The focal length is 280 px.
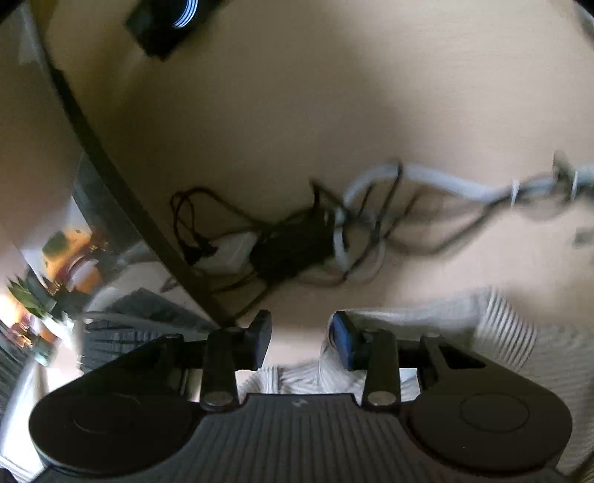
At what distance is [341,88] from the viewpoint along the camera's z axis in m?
0.209

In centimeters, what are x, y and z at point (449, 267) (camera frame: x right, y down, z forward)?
(12.0, 1.0, 20.2)

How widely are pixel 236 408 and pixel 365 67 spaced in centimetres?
24.3

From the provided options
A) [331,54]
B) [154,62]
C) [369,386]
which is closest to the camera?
[369,386]

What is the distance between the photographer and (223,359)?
7.5 centimetres

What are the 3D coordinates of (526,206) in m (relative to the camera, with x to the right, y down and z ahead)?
(0.203, -0.044, 0.187)

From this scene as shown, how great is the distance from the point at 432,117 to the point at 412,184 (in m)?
0.069

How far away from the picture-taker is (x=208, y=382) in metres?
0.063

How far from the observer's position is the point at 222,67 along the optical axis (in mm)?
219

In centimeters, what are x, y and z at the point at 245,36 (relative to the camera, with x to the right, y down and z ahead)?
(-5.0, -19.8, 19.1)

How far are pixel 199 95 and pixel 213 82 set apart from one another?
2.5cm

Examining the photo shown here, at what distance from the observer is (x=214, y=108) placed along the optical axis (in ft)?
0.839

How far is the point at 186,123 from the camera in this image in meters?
0.276

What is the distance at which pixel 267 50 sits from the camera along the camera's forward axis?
0.650ft

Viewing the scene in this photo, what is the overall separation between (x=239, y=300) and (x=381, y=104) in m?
0.253

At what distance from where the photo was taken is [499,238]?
189mm

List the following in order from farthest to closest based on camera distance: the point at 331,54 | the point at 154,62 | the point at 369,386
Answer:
the point at 154,62 → the point at 331,54 → the point at 369,386

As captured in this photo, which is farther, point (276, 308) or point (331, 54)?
point (276, 308)

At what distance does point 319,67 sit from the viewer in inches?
7.88

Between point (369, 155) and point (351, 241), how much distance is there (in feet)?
0.283

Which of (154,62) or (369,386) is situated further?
(154,62)

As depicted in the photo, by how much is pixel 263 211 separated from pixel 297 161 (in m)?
0.085

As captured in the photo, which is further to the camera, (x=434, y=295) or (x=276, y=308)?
(x=276, y=308)
